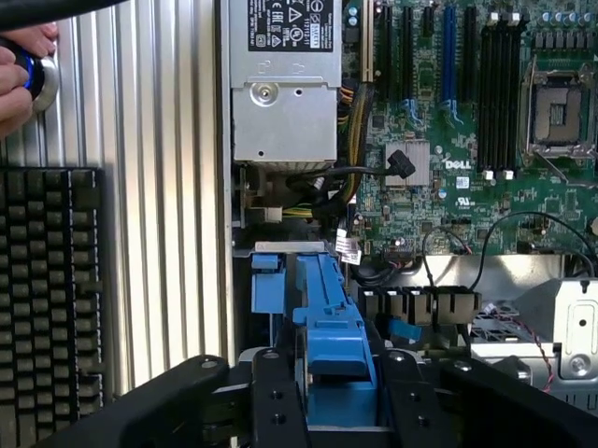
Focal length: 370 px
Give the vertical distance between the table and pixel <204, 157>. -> Its height is 0.0 cm.
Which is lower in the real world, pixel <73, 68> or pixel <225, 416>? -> It's pixel <73, 68>.
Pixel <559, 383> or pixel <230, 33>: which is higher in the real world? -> Pixel <230, 33> is higher.
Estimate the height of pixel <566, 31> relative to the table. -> It's 1.7 cm up.
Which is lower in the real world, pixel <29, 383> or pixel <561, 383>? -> It's pixel <29, 383>.
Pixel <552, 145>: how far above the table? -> Its height is 1.7 cm.
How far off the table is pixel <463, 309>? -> It's 9.1 cm up.
